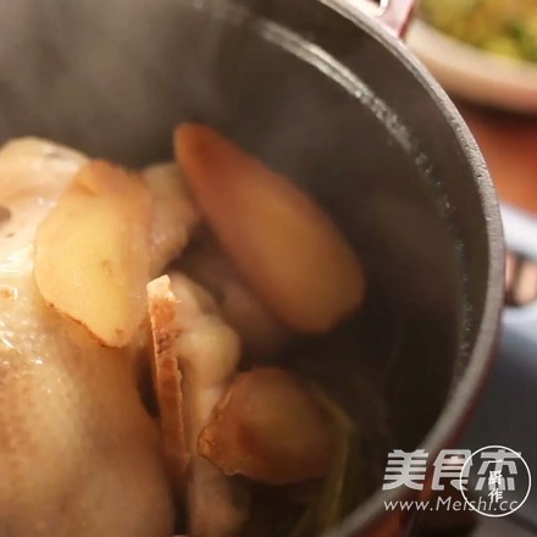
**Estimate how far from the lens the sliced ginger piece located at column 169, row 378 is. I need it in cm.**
It's 37.9 centimetres away.

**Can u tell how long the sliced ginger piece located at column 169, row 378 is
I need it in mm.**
Looks like 56 millimetres.

